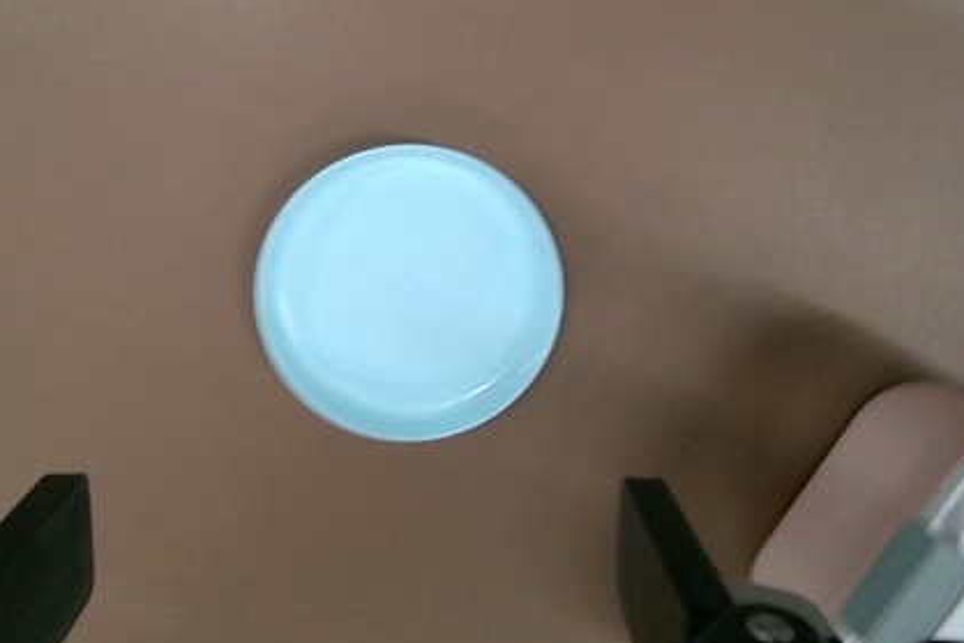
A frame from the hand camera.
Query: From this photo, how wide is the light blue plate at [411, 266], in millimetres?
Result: 189mm
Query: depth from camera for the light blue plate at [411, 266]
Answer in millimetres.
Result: 557mm
